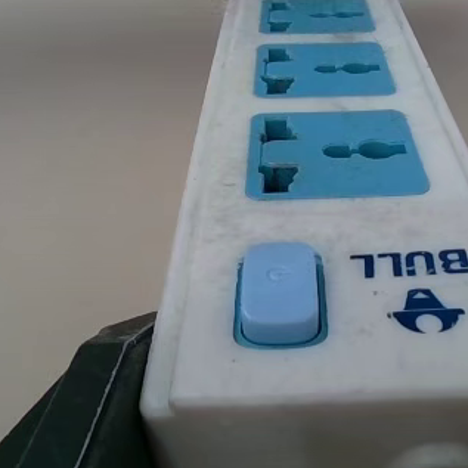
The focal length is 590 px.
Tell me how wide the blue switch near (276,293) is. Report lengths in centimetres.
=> 1.2cm
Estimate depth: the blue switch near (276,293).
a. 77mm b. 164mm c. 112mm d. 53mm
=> a
